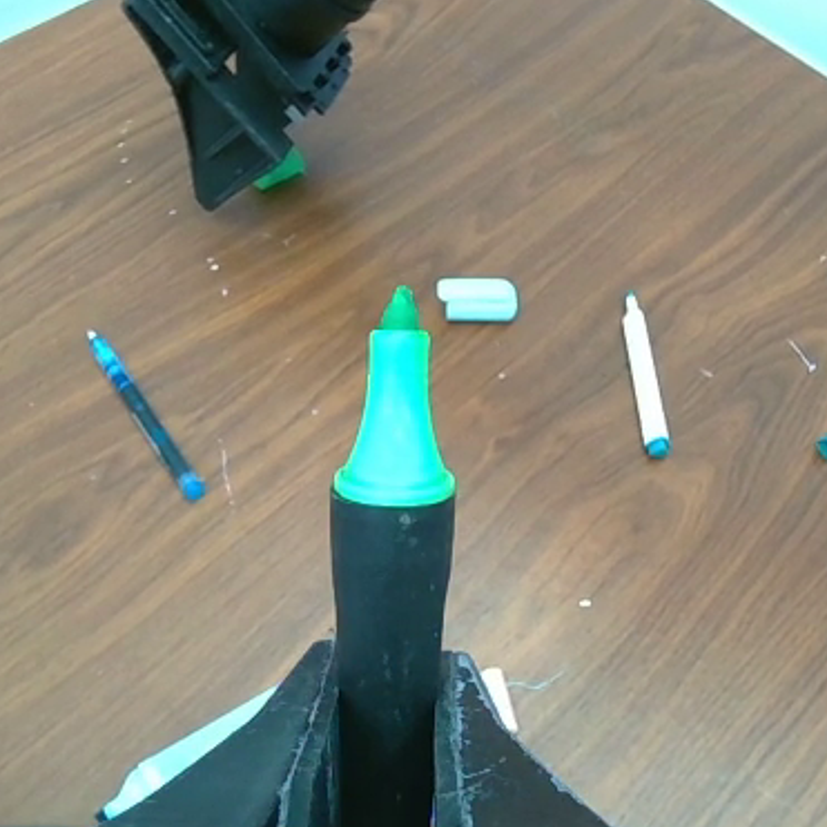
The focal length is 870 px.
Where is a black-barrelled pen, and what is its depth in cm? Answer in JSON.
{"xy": [388, 618], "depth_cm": 11.1}
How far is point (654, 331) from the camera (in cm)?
50.9
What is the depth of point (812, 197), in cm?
56.9
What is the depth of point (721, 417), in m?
0.48
